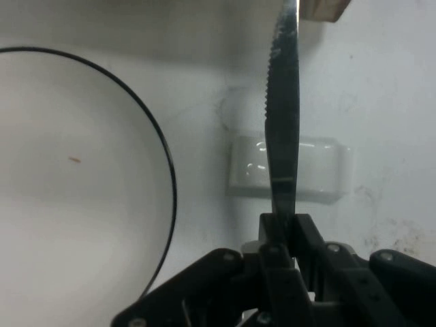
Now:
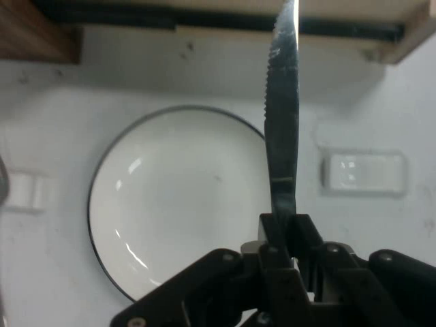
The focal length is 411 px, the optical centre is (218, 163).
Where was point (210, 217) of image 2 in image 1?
[61, 217]
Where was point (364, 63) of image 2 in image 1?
hidden
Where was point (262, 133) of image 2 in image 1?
[146, 99]
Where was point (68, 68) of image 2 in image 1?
out of view
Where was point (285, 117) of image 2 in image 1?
moved
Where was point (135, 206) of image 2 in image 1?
out of view
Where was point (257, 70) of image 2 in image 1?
[150, 17]
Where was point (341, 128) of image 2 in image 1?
[259, 103]
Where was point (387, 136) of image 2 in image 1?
[320, 118]
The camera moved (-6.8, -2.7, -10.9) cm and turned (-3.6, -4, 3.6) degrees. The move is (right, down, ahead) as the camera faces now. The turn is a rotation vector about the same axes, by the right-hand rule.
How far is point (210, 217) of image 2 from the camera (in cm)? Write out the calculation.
Match in image 1: (61, 217)
Lens distortion: small
Corrected for the turn = (61, 217) rotated by (3.6, 4, -3.6) degrees = (97, 199)
Disparity in x = 97 − 210 = -113 px
Pixels from centre = 97 − 218 = -121 px
Depth = (focal length × move right − pixels from centre × move ahead) / disparity = (411 × (-6.8) − (-121) × (-10.9)) / (-113) = (-2794.8 − 1318.9) / (-113) = -4113.7 / (-113) = 36.4 cm
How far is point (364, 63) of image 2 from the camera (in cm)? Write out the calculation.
Match in image 1: hidden, so can't triangulate
Estimated depth ≈ 37.7 cm
